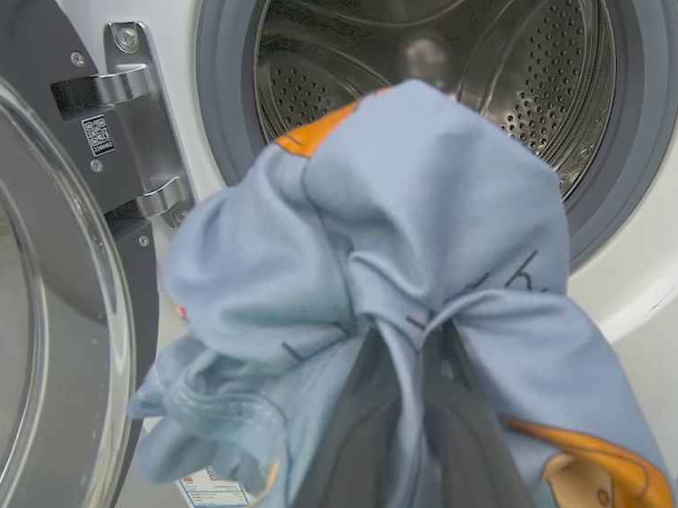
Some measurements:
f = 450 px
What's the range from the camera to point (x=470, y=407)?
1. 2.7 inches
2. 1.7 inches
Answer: 1
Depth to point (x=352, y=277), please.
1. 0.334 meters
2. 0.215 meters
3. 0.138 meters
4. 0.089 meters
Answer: 4
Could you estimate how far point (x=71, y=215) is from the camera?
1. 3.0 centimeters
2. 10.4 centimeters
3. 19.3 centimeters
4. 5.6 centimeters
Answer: 3
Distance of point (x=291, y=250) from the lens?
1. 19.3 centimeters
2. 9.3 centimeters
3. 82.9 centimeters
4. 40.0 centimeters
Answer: 2
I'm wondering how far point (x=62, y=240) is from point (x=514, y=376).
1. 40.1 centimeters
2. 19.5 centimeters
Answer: 2
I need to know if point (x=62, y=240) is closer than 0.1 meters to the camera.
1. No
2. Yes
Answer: 1
